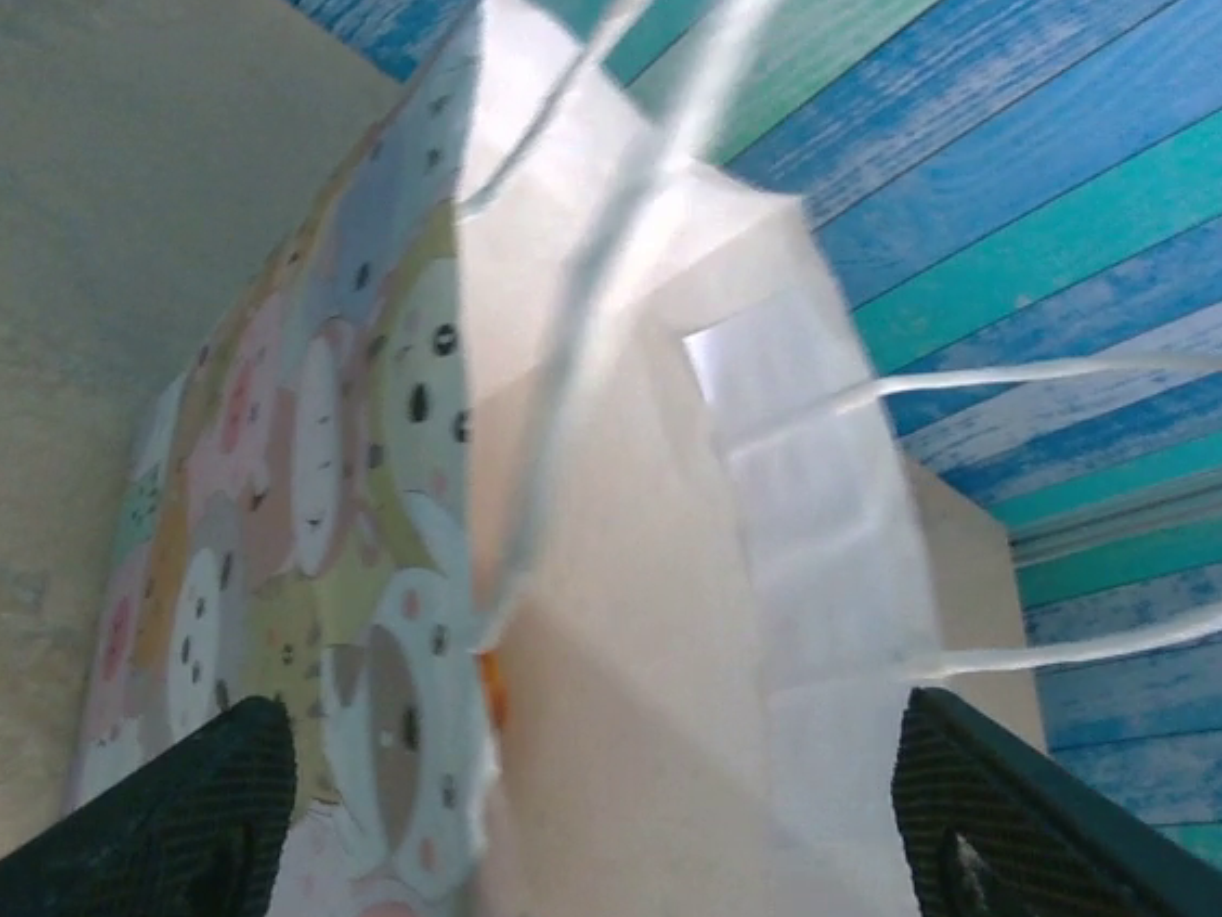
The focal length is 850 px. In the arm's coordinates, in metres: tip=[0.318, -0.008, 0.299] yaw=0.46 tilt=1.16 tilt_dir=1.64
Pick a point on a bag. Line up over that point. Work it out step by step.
Bag: pixel (731, 595)
Spot straight below the gripper: (444, 773)
Gap right in the picture ≈ 0.123 m
Gap up in the picture ≈ 0.070 m
Picture right, in the arm's axes = (cos(yaw), sin(yaw)) = (cos(0.46), sin(0.46)) = (0.896, 0.444)
Picture up, in the arm's axes = (-sin(yaw), cos(yaw)) = (-0.444, 0.896)
Move = gap right × picture right + gap up × picture up = 0.123 × (0.896, 0.444) + 0.070 × (-0.444, 0.896) = (0.079, 0.117) m
Goal = tip + move = (0.318, -0.008) + (0.079, 0.117) = (0.397, 0.109) m
Length of the move = √(0.079² + 0.117²) = 0.141 m
Lined up to begin with (within 0.02 m)? 0.141 ≥ 0.02, so no
